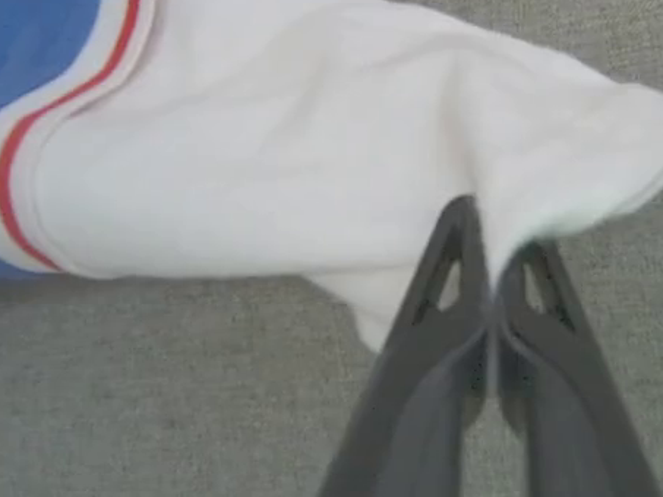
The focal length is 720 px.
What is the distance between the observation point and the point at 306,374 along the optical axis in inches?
6.26

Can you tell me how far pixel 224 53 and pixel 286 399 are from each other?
7.3 centimetres

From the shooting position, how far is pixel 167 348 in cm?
17.5

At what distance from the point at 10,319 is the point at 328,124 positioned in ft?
0.363

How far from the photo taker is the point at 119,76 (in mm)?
154

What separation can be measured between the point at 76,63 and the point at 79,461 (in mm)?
90

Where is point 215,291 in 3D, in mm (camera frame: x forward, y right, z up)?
(171, -25, -9)

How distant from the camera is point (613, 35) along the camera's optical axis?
137 mm

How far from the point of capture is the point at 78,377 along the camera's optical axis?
186 millimetres

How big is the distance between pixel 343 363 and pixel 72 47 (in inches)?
3.50

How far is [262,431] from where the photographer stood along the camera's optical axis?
0.162m

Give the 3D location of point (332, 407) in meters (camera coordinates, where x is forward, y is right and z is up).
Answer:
(0.156, 0.001, -0.032)

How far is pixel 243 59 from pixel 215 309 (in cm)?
5.7

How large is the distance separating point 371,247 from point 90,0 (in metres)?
0.091

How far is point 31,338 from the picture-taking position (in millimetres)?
193

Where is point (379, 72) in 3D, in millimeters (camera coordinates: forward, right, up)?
(127, 9, 31)

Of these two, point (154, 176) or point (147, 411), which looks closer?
point (154, 176)

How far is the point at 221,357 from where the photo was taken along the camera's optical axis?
6.64 inches

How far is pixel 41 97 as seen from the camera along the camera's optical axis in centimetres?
15.9
